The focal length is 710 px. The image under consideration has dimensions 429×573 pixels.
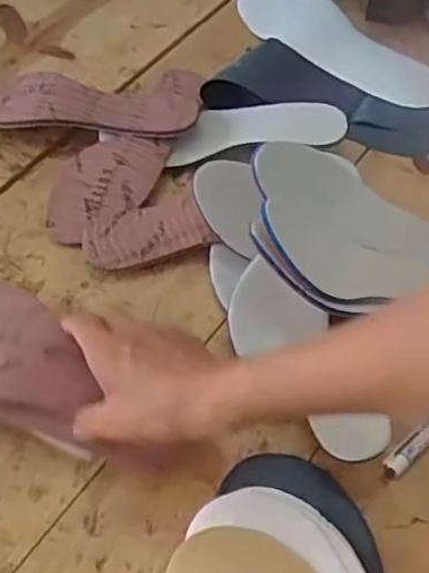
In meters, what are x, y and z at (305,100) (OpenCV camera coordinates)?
(0.088, -0.181, 0.683)

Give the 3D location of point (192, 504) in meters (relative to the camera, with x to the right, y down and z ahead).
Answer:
(-0.015, 0.155, 0.508)

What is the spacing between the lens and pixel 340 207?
573mm

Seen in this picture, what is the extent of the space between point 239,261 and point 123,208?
112mm

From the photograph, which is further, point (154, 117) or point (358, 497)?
point (154, 117)

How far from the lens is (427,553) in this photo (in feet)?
1.586

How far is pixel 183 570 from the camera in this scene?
467 mm

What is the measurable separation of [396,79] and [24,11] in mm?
424

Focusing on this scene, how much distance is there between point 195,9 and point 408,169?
318 mm

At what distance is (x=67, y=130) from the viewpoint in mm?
676

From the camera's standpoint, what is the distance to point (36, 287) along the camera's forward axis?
603 millimetres

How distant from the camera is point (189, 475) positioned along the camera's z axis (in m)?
0.513

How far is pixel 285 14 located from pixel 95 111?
0.264 m

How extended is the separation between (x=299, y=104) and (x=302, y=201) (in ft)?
0.475

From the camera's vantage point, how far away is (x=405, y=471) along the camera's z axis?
50.9 cm

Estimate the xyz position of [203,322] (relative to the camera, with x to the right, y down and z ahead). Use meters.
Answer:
(-0.009, 0.029, 0.578)

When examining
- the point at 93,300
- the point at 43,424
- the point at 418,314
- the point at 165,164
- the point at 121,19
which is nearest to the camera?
the point at 418,314

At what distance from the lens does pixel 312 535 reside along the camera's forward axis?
0.481 metres

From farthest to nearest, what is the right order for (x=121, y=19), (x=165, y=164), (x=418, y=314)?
(x=121, y=19)
(x=165, y=164)
(x=418, y=314)

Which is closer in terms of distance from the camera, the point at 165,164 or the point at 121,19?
the point at 165,164

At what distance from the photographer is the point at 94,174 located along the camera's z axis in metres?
0.632

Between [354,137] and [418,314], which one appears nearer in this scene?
[418,314]

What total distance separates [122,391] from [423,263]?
0.907 feet
